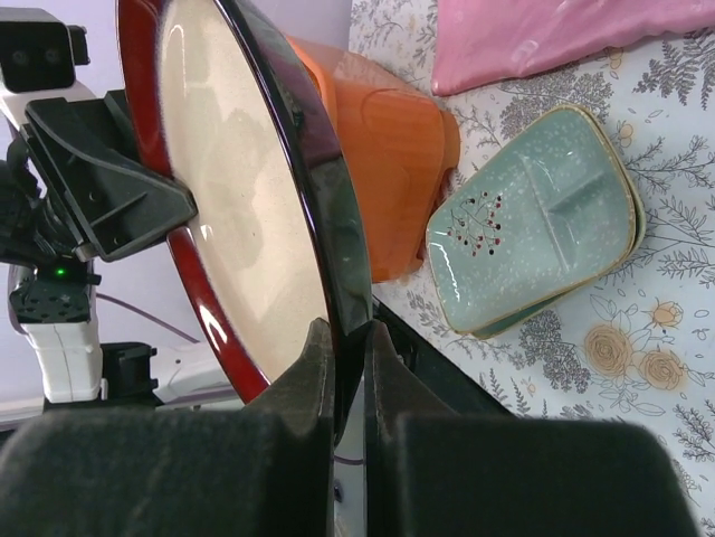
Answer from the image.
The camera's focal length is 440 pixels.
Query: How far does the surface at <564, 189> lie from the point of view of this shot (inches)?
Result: 13.4in
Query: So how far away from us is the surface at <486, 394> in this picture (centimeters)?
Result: 47.2cm
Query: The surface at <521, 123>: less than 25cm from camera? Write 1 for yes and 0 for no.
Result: 0
